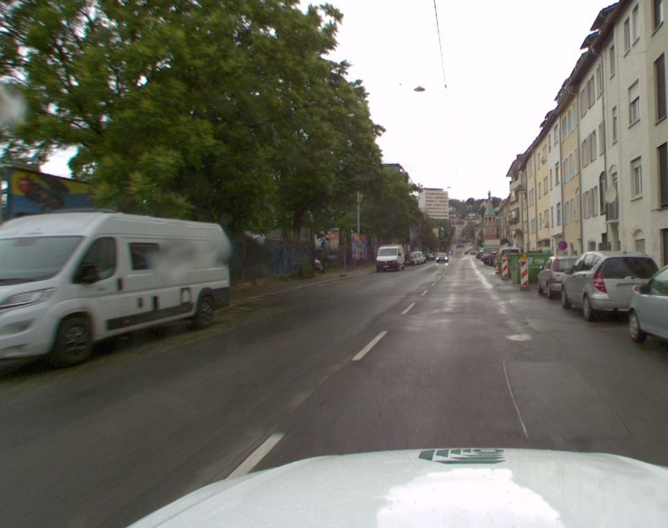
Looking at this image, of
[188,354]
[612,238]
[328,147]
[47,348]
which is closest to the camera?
[47,348]

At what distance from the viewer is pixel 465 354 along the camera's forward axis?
770 centimetres

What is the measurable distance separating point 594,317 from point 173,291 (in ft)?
29.4

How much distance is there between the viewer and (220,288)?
13.8 metres

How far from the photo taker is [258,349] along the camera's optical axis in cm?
946

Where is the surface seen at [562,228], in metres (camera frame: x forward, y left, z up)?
(38.55, -18.26, 2.76)

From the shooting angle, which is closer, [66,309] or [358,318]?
[66,309]

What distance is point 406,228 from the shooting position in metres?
65.5

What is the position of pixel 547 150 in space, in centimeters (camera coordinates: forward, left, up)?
(4422, -1945, 1024)

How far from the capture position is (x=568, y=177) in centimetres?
3601

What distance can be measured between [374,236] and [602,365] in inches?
2154

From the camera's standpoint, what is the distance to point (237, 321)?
44.8 ft

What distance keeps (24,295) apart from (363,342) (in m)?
4.93

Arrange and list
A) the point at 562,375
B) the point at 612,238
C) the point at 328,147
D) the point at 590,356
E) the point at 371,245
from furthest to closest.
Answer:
the point at 371,245 → the point at 612,238 → the point at 328,147 → the point at 590,356 → the point at 562,375

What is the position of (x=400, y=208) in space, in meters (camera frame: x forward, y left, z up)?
(64.94, -8.77, 6.86)

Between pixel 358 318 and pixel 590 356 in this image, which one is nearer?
pixel 590 356

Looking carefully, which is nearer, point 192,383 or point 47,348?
point 192,383

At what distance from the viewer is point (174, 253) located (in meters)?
11.9

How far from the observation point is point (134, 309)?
1051cm

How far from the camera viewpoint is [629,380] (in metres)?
5.71

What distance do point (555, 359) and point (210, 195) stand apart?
17.1 m

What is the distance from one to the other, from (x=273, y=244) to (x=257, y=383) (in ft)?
77.3

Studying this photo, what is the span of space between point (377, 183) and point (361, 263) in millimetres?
22381
